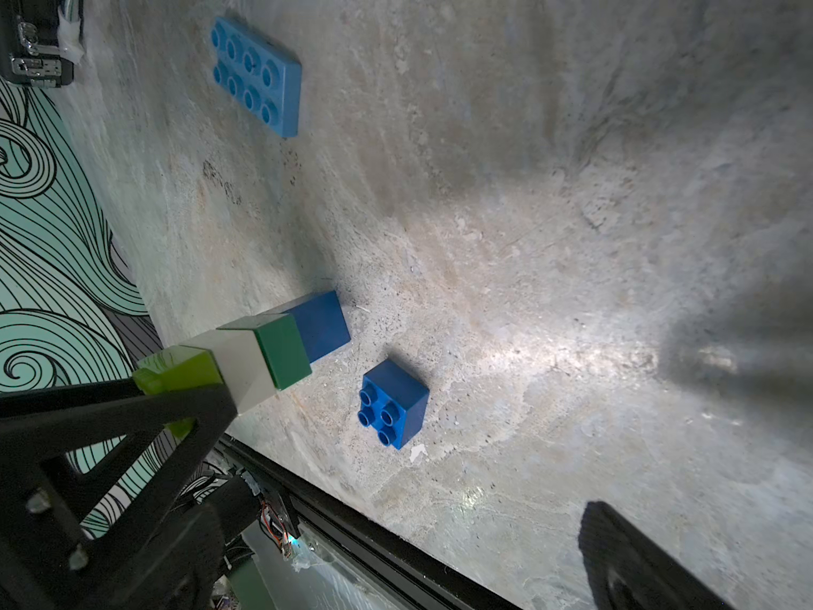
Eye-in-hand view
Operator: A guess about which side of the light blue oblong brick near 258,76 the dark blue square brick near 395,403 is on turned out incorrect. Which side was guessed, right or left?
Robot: Left.
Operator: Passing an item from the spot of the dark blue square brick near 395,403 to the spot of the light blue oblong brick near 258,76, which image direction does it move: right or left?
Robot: Left.
